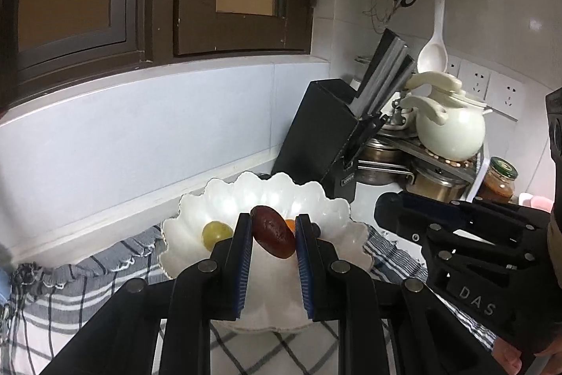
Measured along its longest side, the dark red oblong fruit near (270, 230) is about 3.1 cm.
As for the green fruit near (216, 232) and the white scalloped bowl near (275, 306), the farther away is the green fruit.
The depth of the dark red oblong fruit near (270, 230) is 11.7 cm.
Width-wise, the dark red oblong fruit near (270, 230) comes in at 1.8 cm.
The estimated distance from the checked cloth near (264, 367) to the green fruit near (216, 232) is 19.6 cm.
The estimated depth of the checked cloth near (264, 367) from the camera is 19.9 cm.
